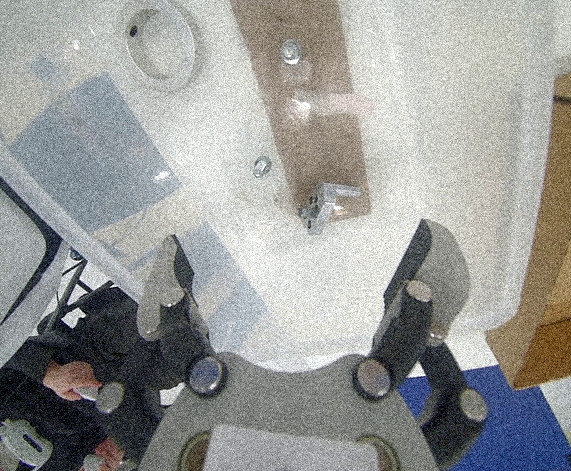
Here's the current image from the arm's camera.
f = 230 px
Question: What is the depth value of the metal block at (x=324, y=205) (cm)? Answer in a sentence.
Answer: The metal block at (x=324, y=205) sits about 16.8 cm away.

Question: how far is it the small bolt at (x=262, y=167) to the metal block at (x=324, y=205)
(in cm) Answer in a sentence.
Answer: That's roughly 5.5 cm.

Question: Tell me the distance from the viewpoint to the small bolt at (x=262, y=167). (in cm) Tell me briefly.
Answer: Estimated at 16.7 cm.

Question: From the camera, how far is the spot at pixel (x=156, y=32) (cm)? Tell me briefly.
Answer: Roughly 12.5 cm.

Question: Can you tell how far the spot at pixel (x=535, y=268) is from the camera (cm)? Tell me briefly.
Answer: Roughly 16.8 cm.

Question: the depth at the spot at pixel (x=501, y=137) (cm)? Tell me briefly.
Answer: Depth: 15.0 cm.

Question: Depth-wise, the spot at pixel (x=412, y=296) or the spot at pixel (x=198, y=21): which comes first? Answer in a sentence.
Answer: That would be the spot at pixel (x=412, y=296).

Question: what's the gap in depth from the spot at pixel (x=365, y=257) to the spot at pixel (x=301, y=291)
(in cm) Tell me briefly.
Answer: Approximately 4.0 cm.

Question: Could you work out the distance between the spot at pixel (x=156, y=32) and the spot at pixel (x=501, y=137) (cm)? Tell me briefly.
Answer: About 24.3 cm.

